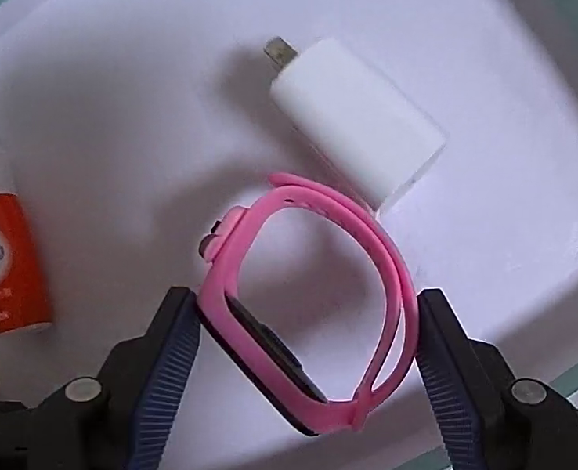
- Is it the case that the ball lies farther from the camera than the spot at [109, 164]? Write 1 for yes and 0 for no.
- I don't see a ball.
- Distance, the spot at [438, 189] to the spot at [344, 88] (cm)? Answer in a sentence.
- The spot at [344, 88] lies at a distance from the spot at [438, 189] of about 5.5 cm.
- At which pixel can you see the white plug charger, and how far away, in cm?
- [359, 113], 11.3 cm
